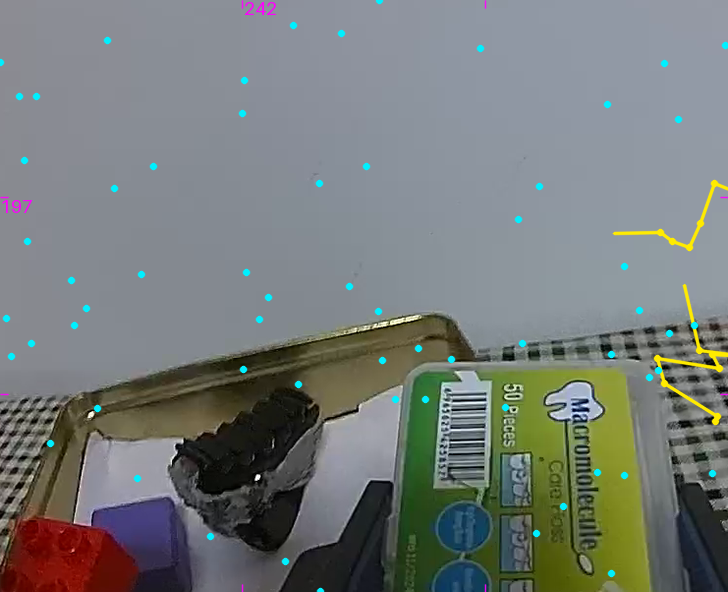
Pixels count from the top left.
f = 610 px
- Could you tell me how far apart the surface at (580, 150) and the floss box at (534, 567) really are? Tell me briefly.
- That's roughly 25.3 centimetres.
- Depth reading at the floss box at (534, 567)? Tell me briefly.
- It's about 9.0 centimetres away.
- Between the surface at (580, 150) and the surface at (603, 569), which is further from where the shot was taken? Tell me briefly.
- The surface at (580, 150), it's more distant.
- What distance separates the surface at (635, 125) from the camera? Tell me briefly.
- Maybe 28.5 centimetres.
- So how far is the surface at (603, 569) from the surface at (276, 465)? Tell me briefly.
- 16.8 centimetres or so.
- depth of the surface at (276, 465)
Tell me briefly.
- 23.6 centimetres from the camera.
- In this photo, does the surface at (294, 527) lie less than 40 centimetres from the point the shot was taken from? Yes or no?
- yes
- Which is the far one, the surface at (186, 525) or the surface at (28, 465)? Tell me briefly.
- The surface at (28, 465) is further.
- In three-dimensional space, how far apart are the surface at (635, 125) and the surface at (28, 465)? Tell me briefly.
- 39.5 centimetres
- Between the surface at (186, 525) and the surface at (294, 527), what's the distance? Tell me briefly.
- roughly 4.9 centimetres
